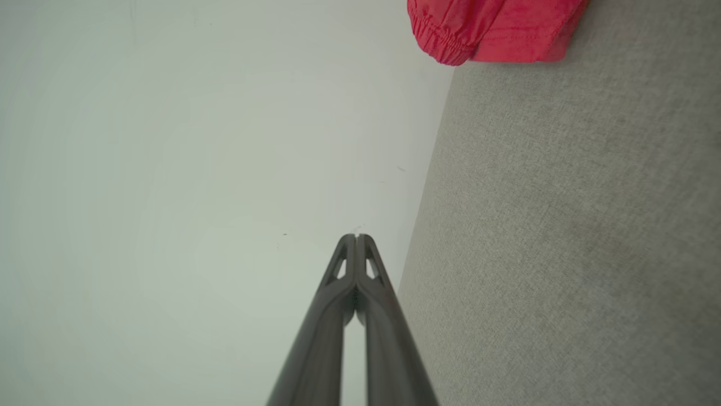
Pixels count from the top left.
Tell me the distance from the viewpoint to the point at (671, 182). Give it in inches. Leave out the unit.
4.4

